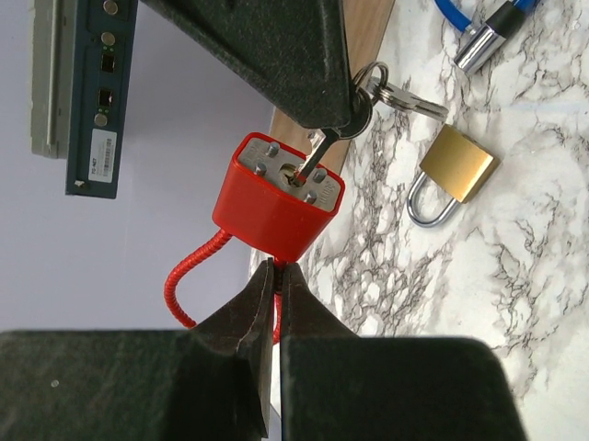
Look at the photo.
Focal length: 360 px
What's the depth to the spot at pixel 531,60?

30.3 cm

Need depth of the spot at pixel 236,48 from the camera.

8.0 cm

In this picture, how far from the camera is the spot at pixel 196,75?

61.8 cm

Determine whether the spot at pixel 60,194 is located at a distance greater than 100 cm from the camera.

no

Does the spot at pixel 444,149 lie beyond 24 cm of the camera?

yes

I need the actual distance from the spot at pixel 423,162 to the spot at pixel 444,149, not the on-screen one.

2.7 cm

